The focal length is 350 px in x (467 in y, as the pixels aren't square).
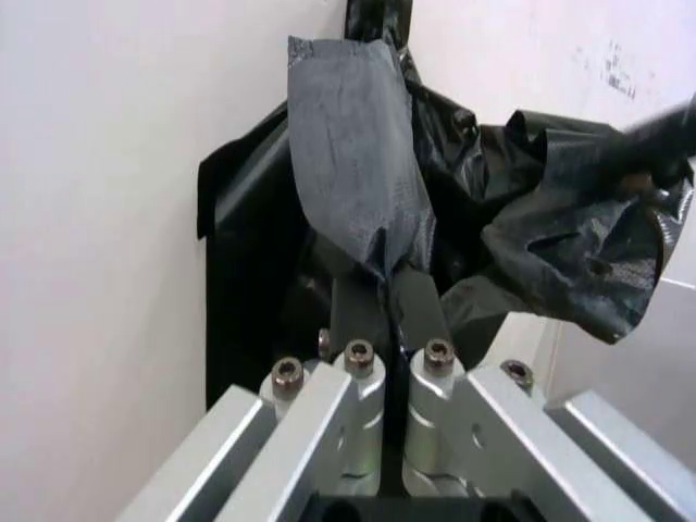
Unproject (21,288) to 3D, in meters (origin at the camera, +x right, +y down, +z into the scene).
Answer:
(-0.217, 0.013, 0.234)

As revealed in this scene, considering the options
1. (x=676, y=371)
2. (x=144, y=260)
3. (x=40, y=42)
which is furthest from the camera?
(x=676, y=371)

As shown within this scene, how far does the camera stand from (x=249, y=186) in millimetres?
274

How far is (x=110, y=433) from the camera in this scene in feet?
0.91

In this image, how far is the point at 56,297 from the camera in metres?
0.24

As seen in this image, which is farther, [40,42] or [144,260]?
[144,260]

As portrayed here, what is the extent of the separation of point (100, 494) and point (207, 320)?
0.13 m

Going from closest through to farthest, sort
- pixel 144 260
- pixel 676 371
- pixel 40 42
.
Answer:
pixel 40 42
pixel 144 260
pixel 676 371

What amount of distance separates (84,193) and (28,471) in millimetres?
155

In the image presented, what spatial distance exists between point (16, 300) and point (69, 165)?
0.246 feet

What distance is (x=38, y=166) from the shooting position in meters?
0.23

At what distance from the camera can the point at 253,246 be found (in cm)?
28.5

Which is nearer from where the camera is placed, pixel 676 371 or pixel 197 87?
pixel 197 87

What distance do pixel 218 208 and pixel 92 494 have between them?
19.7 cm

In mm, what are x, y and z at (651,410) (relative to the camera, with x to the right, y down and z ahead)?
(468, 169, 540)

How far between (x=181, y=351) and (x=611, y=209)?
30.0cm

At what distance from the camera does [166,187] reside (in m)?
0.27

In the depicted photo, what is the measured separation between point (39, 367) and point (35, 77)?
14.5 cm

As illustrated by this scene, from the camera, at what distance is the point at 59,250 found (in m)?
0.24

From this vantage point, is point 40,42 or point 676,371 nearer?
point 40,42

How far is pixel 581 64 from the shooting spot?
55.4 centimetres

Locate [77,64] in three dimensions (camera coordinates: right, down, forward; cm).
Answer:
(-17.7, -9.8, 23.2)

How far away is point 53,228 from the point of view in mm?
238
